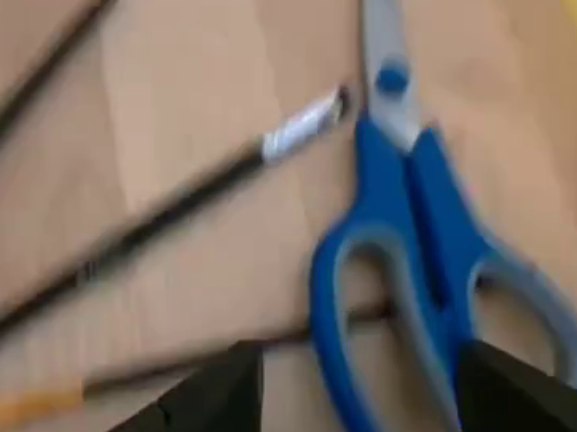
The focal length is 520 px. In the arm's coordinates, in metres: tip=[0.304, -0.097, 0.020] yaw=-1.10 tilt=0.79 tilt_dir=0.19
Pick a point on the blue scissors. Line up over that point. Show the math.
Blue scissors: pixel (432, 332)
Going straight down, the gripper lands at: (329, 370)
Gap right in the image ≈ 0.027 m
Gap up in the image ≈ 0.011 m
Image right, in the arm's axes = (cos(yaw), sin(yaw)) = (cos(-1.10), sin(-1.10)) = (0.454, -0.891)
Image up, in the arm's axes = (-sin(yaw), cos(yaw)) = (0.891, 0.454)
Move = gap right × image right + gap up × image up = 0.027 × (0.454, -0.891) + 0.011 × (0.891, 0.454) = (0.022, -0.019) m
Goal = tip + move = (0.304, -0.097) + (0.022, -0.019) = (0.326, -0.116) m
Distance to move = √(0.022² + (-0.019)²) = 0.029 m
Lined up already (within 0.02 m)? 0.029 ≥ 0.02, so no
